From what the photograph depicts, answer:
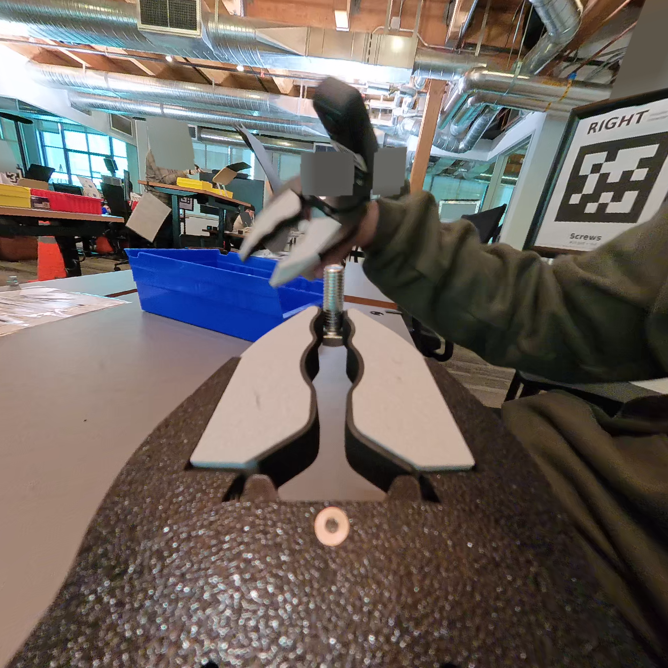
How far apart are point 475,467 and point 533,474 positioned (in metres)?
0.012

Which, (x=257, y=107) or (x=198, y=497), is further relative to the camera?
(x=257, y=107)

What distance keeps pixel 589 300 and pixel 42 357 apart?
0.585 metres

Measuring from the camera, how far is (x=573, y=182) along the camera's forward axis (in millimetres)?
619

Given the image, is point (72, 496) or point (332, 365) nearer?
point (72, 496)

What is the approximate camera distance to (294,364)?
9.1cm

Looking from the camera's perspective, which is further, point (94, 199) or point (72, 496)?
point (94, 199)

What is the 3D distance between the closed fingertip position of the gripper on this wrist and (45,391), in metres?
0.293

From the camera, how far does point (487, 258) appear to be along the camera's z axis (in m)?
0.319

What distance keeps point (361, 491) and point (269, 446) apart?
0.166m

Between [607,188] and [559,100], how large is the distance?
11.345 feet

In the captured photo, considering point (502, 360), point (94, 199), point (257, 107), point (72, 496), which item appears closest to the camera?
point (72, 496)

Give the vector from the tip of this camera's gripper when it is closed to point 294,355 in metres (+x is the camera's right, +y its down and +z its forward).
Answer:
(-0.013, 0.018, -0.048)

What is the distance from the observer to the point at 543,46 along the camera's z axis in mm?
2475

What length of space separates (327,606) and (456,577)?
2.0 centimetres

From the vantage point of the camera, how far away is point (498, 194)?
4576 millimetres

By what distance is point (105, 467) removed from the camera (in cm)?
19.2

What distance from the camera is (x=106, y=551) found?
4.9cm

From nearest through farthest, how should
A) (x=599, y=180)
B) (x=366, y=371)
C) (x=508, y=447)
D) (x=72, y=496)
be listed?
(x=508, y=447), (x=366, y=371), (x=72, y=496), (x=599, y=180)

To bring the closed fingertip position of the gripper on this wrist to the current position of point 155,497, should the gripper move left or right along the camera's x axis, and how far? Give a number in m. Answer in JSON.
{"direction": "left", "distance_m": 0.036}

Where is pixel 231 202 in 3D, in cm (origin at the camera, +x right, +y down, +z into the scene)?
(-124.8, -160.4, 341.3)

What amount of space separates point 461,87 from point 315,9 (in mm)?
1959

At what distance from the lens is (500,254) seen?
0.324 metres

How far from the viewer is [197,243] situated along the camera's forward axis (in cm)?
92.4

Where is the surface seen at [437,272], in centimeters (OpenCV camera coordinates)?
(11.6, -7.0, 31.6)

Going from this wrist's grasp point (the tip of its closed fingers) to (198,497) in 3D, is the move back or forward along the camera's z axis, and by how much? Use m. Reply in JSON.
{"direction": "back", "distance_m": 0.086}

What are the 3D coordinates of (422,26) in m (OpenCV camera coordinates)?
(0.978, -3.411, 3.106)
